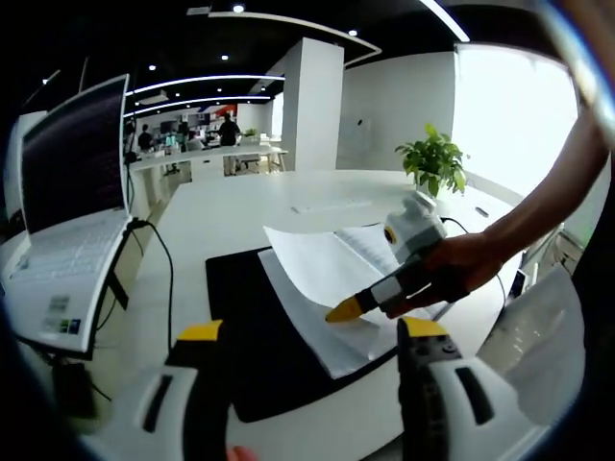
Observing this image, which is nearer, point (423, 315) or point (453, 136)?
point (423, 315)

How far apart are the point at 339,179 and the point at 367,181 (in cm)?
16.4

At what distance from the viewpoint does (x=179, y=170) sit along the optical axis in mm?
4571

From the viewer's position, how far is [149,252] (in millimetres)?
372

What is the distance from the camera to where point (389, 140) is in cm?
282.8

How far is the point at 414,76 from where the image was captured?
2.07 metres

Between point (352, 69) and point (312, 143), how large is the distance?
2.14 metres

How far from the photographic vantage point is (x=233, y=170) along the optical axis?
13.371 feet

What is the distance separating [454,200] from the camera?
0.94 meters

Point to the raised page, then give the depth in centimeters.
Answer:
(317, 264), 37.8 centimeters

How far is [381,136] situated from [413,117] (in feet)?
2.32

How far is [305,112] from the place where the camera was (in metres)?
2.56

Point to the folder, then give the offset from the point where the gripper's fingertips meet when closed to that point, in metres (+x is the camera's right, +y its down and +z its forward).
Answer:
(239, 317), offset (-0.106, 0.068, 0.145)

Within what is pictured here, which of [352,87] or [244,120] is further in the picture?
[244,120]

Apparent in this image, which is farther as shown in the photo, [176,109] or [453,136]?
[176,109]

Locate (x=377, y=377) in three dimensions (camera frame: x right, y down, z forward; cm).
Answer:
(7.9, 17.7, 18.5)

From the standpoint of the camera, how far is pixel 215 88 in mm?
4764

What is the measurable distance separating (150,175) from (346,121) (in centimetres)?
352.5

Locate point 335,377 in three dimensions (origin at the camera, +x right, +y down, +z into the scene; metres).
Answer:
(0.029, 0.170, 0.186)
